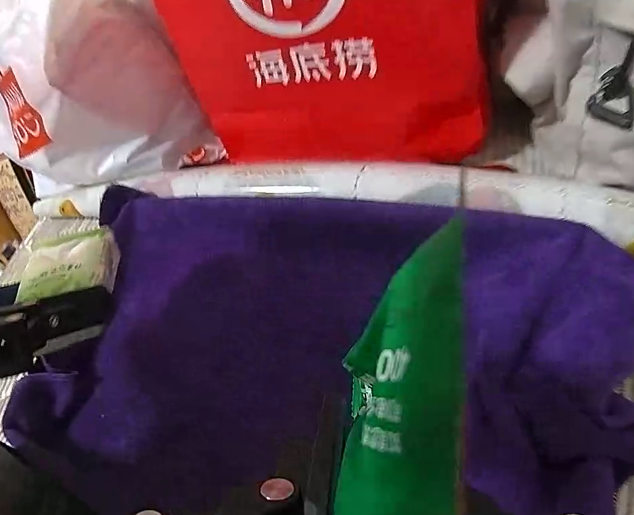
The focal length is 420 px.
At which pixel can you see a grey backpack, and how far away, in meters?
[610,65], 0.189 meters

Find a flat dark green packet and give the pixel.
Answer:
[414,438]

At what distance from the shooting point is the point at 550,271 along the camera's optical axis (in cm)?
18.5

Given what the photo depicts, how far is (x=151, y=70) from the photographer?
32.6 cm

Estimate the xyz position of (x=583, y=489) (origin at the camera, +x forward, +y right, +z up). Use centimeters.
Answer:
(11.7, 10.1, -8.8)

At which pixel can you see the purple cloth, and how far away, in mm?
(252, 302), 252 mm

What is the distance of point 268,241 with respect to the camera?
267 millimetres

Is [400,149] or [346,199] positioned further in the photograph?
[400,149]

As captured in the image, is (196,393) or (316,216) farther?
(316,216)

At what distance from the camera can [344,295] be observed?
0.237 metres

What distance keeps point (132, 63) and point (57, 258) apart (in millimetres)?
199

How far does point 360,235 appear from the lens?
0.242m

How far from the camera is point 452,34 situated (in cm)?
21.7

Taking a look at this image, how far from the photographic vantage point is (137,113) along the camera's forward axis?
33.0 centimetres

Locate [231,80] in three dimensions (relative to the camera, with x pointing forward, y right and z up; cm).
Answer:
(29.8, -6.8, 13.8)

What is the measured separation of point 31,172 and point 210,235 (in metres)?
0.649

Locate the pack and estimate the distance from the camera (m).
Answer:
(65, 265), 0.201 m

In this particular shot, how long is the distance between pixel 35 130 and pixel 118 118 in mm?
91

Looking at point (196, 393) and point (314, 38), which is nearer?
point (196, 393)

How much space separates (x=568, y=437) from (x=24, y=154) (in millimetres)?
493

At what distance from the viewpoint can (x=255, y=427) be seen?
19.8 centimetres
